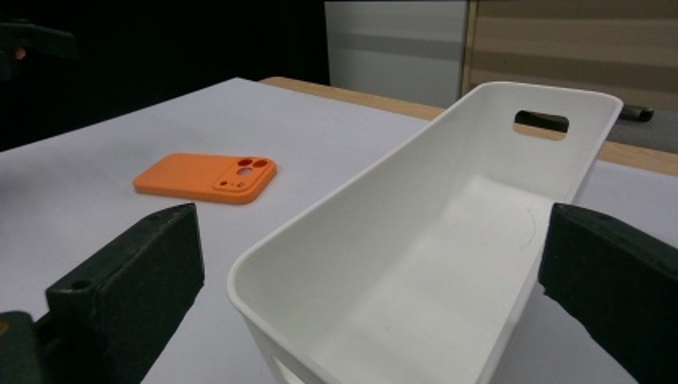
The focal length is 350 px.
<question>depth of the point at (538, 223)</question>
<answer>About 27.5 cm</answer>
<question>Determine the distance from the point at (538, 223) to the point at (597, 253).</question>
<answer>About 23.9 cm</answer>
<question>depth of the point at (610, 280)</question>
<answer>About 6.2 cm</answer>
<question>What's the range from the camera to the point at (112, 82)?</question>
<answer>About 104.6 cm</answer>
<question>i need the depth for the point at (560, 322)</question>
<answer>About 20.5 cm</answer>
